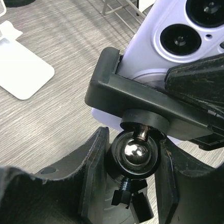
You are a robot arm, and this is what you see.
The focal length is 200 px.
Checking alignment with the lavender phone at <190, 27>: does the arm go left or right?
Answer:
The lateral correction needed for the lavender phone at <190, 27> is to the right.
